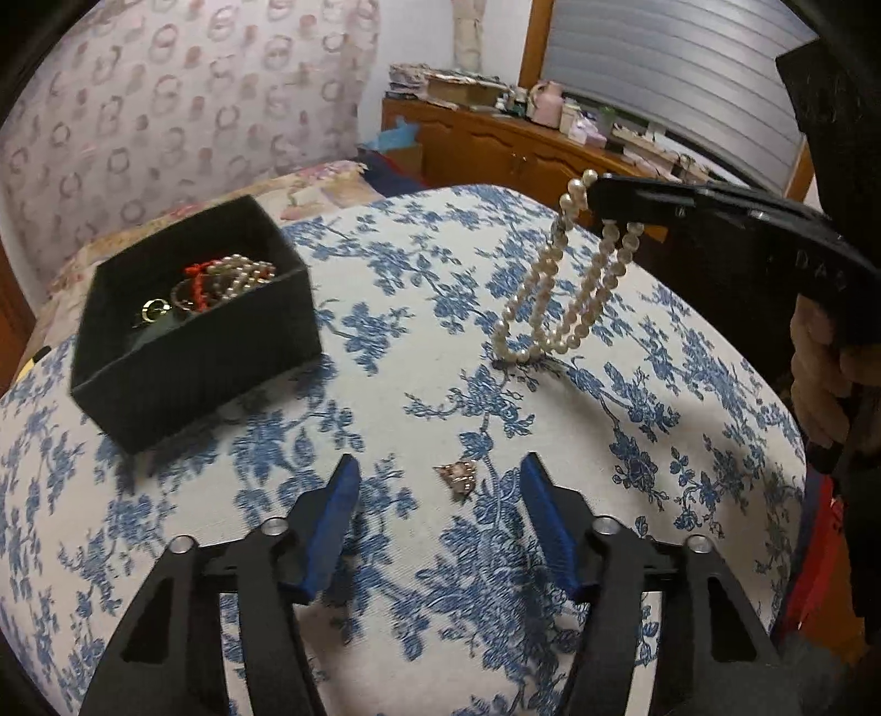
Operator: Estimate the distance that separates the blue-flowered cloth at x=689, y=419 and the black box at x=182, y=353. Roughly is fine.
Robot: ~28 centimeters
Operator: As seen in the photo, which lies farther from the camera: the blue-flowered cloth at x=689, y=419 or the black box at x=182, y=353?
Robot: The blue-flowered cloth
Operator: How far into the scene is the small pinkish-gold trinket at x=458, y=478, counting from the camera? Roughly is fine.
Robot: ~14 centimeters
